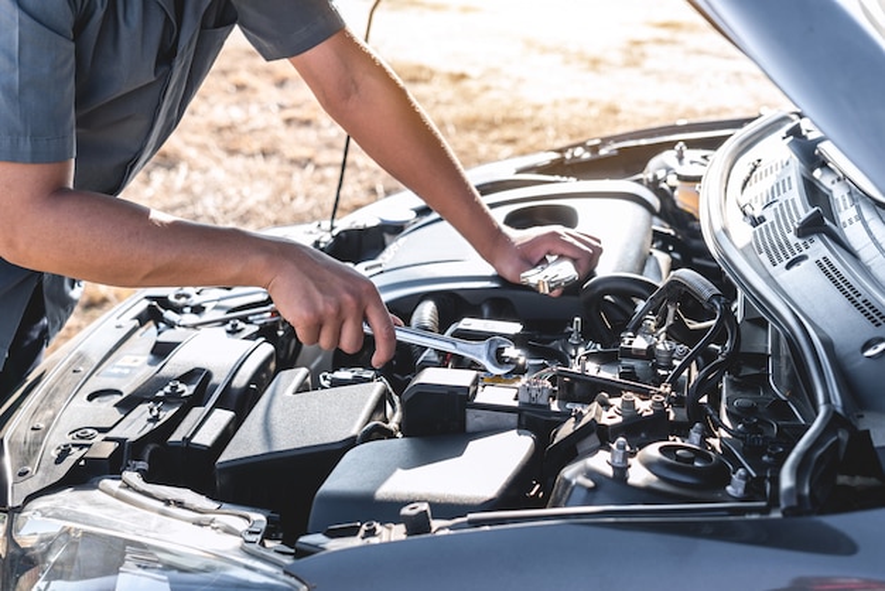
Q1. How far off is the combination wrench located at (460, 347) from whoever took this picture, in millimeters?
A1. ~1268 millimeters

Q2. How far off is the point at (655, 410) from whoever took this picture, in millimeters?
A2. ~1175 millimeters

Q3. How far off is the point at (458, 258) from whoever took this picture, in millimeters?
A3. ~1496 millimeters

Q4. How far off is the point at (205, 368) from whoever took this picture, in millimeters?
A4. ~1362 millimeters

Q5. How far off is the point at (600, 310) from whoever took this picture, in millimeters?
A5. ~1376 millimeters

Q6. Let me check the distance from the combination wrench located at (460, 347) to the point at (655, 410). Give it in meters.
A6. ~0.177 meters

